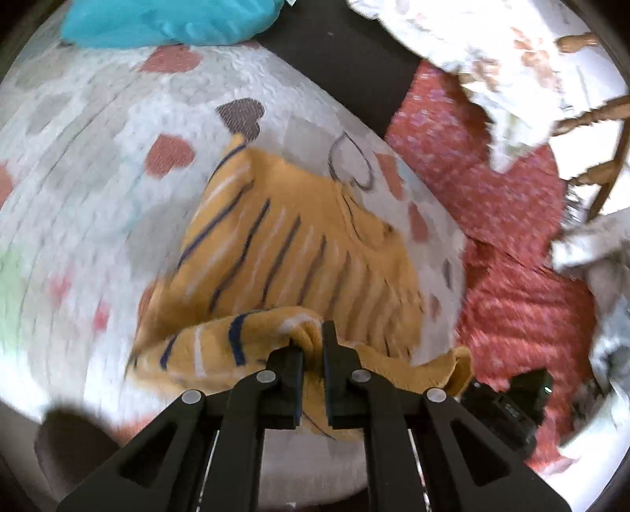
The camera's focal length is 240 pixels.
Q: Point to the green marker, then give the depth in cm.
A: I can't answer that: there isn't a green marker in the photo.
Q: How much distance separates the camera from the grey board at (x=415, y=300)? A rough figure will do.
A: I can't find the grey board in this picture.
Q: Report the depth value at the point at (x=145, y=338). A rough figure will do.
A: 16 centimeters
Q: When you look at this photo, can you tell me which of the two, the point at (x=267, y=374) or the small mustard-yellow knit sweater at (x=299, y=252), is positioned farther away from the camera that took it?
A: the small mustard-yellow knit sweater at (x=299, y=252)
